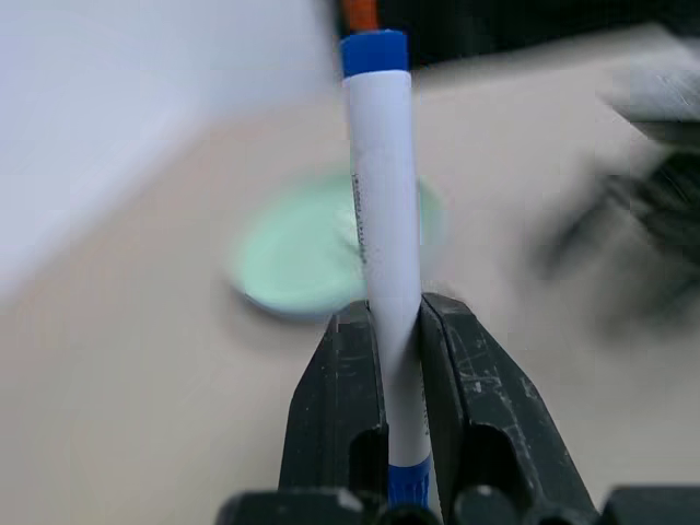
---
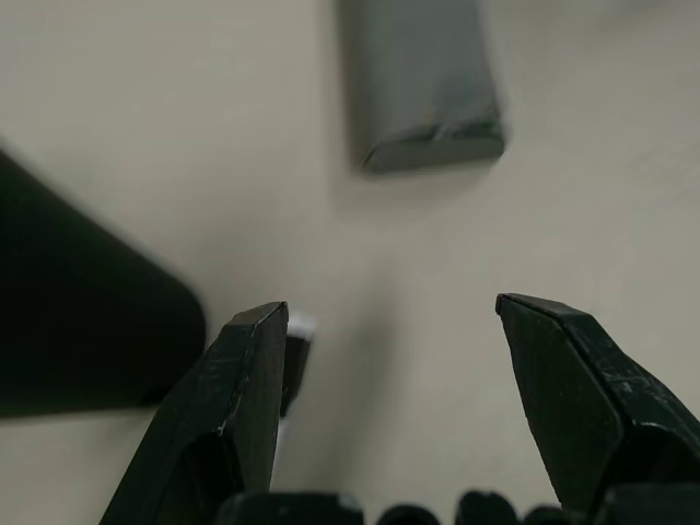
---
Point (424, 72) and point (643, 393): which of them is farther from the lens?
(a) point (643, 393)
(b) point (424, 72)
b
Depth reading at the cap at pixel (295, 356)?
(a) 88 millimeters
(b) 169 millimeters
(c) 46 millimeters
b
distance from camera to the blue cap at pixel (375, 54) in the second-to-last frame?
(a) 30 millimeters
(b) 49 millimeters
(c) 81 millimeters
c
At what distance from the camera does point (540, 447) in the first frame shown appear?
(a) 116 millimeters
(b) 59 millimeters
b
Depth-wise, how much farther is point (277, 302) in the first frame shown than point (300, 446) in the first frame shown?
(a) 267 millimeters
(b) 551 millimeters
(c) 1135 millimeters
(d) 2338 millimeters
a
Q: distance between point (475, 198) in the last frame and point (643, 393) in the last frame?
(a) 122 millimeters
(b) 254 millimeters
a
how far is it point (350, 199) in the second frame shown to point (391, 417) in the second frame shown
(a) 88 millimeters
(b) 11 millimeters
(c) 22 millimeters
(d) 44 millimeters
a
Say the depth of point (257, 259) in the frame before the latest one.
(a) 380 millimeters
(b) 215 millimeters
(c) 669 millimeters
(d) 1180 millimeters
a
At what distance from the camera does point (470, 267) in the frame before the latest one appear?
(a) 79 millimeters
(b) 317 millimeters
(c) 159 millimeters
b
